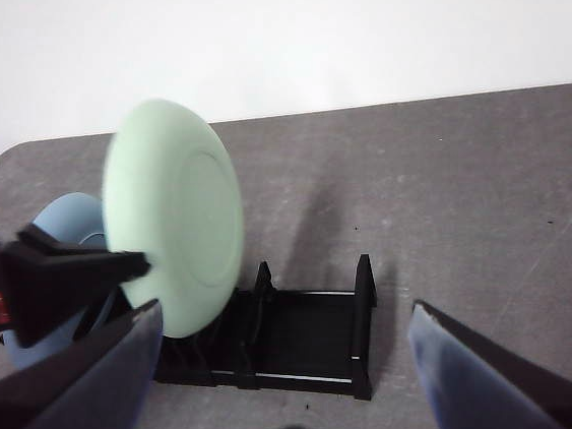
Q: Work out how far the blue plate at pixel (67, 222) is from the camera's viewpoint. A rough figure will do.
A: 0.46 m.
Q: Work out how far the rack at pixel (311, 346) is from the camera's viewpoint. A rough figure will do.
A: 0.49 m.
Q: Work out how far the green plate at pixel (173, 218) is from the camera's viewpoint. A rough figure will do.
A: 0.35 m.
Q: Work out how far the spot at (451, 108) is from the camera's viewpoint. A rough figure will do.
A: 0.74 m.
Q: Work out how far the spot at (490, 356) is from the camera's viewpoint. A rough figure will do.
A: 0.10 m.
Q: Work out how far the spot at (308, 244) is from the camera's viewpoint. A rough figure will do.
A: 0.61 m.
